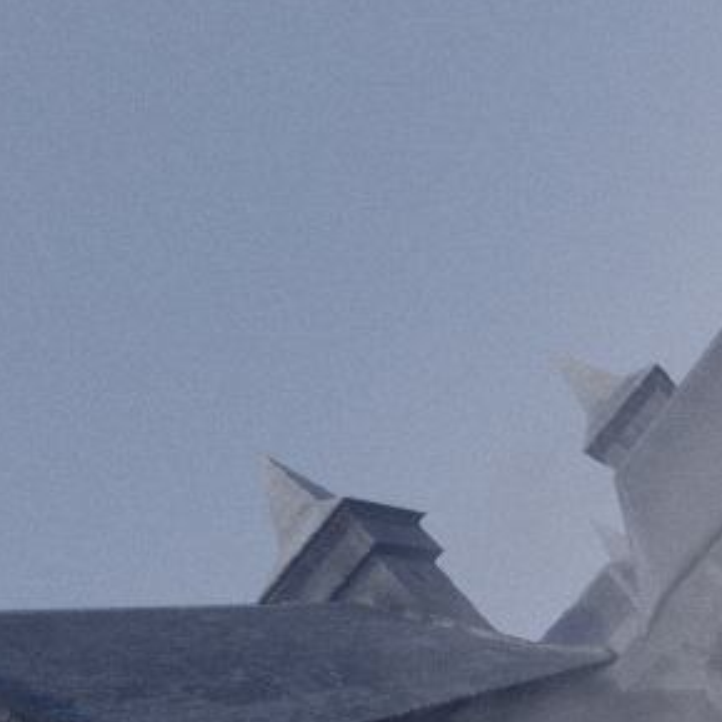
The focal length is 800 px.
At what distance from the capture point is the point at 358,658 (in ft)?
49.6

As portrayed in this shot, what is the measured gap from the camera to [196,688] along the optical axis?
1159 centimetres

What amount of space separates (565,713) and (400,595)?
7.41 metres

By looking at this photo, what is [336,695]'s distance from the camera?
11.9 meters

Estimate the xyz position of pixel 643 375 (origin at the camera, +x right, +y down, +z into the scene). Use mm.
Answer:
(11002, 602, 30407)

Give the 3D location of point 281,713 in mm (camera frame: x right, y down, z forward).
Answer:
(-1111, 4773, 10498)

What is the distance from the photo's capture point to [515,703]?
13.8 m

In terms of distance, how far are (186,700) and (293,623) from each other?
22.6ft

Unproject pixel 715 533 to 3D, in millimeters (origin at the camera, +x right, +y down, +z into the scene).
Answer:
(9606, 4633, 20057)

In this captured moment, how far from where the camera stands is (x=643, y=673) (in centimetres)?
2457

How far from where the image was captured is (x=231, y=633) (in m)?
15.6

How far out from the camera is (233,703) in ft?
36.4

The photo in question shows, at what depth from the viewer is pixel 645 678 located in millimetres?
25071

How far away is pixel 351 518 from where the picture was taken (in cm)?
2254
